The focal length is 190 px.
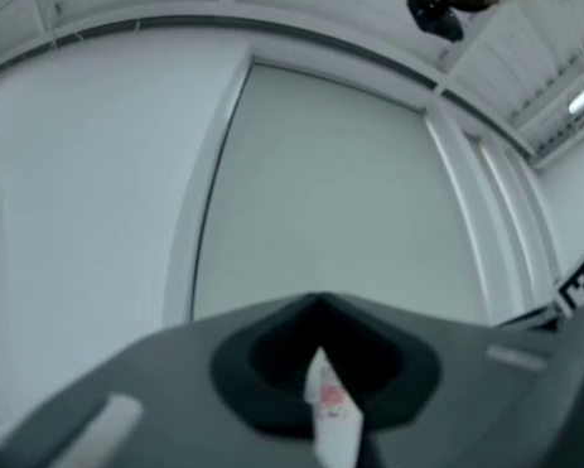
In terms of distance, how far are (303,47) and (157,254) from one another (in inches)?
56.30

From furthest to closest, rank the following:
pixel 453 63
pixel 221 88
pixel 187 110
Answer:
1. pixel 453 63
2. pixel 221 88
3. pixel 187 110

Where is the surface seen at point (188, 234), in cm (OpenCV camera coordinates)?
(-32.2, 0.7, 56.9)

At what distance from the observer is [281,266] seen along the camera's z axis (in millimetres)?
650

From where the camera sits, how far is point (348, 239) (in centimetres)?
73.0

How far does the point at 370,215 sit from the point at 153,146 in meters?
0.871

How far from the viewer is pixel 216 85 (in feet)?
2.123

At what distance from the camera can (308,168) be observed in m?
0.794

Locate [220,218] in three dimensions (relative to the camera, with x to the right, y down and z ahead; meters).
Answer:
(-0.254, -0.049, 0.660)

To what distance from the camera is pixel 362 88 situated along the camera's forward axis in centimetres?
112.0

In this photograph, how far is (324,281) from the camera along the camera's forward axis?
662 millimetres

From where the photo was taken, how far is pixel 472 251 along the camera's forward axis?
2.855 ft

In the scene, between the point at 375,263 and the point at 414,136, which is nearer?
the point at 375,263

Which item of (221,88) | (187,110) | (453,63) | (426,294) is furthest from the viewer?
(453,63)

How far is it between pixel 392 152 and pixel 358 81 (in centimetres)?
69.5

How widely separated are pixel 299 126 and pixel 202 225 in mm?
658

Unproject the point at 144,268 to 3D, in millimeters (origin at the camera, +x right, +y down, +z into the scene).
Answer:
(-369, 96, 428)

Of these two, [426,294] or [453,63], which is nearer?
[426,294]

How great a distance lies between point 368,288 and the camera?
68.5 cm

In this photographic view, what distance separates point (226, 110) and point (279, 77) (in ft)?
1.776

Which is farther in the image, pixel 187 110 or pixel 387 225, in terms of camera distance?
pixel 387 225

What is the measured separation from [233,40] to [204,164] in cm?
93.3

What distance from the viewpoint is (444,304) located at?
0.725 metres
